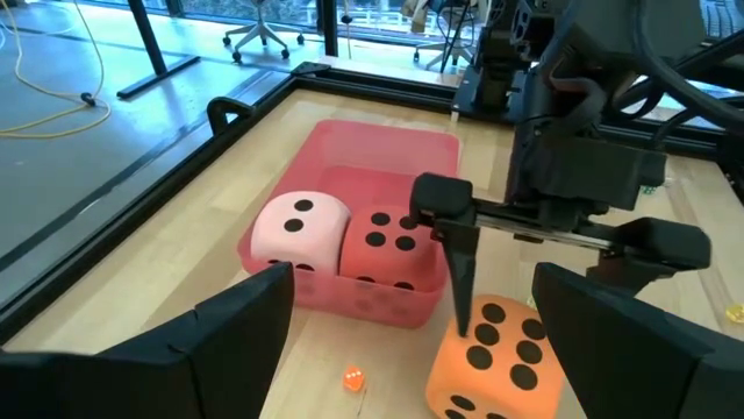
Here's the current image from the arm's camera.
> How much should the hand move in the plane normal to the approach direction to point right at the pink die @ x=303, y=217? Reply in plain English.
The alignment correction needed for the pink die @ x=303, y=217 in the gripper's own frame is 2.9 inches left and 2.4 inches down.
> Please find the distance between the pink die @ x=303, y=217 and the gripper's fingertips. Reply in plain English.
About 9.3 inches straight-line.
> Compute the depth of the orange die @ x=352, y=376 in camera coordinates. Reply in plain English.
The camera is 12.1 inches from the orange die @ x=352, y=376.
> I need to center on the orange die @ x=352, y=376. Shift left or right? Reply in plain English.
From what I can see, left.
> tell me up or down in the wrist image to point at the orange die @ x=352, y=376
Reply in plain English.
Down, in the camera frame.
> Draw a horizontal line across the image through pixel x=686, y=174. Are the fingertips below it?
Yes.
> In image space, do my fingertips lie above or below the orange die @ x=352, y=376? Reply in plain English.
The fingertips appear above the orange die @ x=352, y=376 in the picture.
